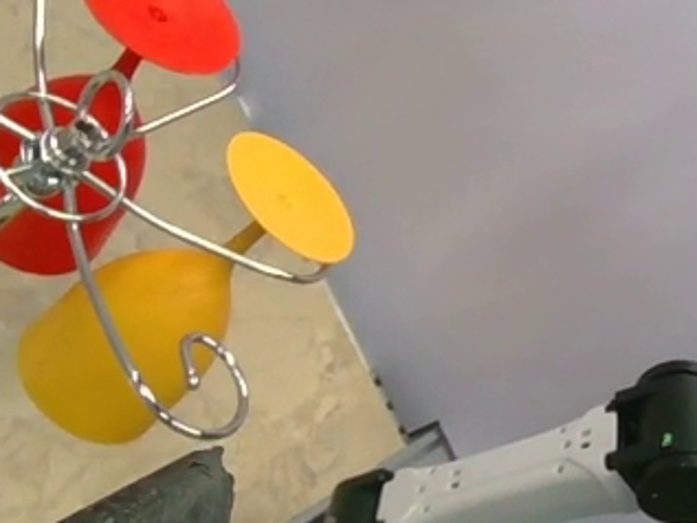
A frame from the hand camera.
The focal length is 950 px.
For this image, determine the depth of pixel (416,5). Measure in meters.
0.970 meters
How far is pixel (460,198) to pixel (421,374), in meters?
0.201 meters
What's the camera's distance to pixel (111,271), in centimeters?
49.8 centimeters
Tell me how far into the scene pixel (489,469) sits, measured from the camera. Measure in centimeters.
65.6 centimeters
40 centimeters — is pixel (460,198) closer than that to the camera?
no
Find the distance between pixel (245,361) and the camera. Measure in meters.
0.893 meters
